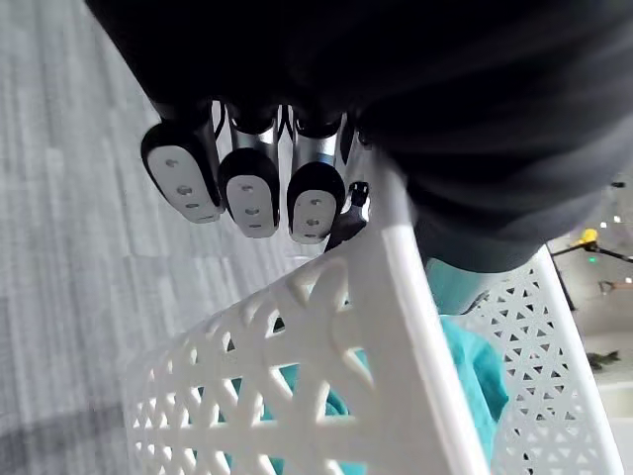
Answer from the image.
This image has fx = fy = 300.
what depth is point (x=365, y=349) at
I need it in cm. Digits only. 6.2
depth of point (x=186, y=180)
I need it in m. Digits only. 0.094
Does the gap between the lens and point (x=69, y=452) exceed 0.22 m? Yes.
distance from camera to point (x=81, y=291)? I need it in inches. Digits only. 22.9
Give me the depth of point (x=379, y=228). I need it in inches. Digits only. 2.6
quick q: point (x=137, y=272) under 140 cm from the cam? Yes.
